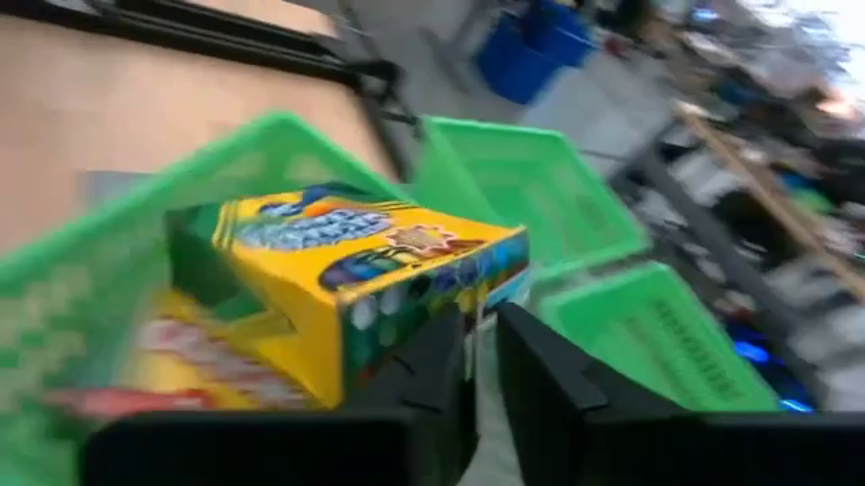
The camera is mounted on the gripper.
What is the remaining forward travel for the fingers to reach the green bin at (635,317), in centimeters?

18.3

Give me the side offset to the green bin at (635,317), measured from the fingertips. In centimeters, please. Count left as positive.

-13.5

Q: in the gripper's frame, how should the end effector translate to align with the yellow-green crayon box at (326,258), in centimeters? Use signs: + is left and down.

(3.7, -1.5)

